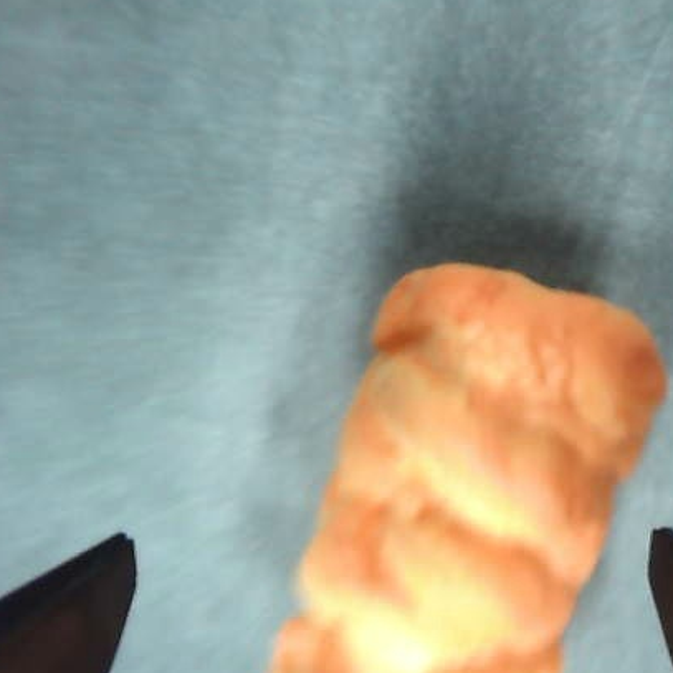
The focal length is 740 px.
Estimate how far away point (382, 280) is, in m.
0.173
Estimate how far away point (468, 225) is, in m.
0.168
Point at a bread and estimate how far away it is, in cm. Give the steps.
Location: (508, 396)
Opposite edges: (325, 495), (587, 576)
Size in pixels = sqrt((587 - 325)^2 + (576 - 495)^2) = 274 px
Physical size ≈ 5.0 cm
Depth = focal length * physical size / size in pixels = 740 * 5.0 / 274 = 13.5 cm
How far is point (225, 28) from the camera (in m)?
0.175
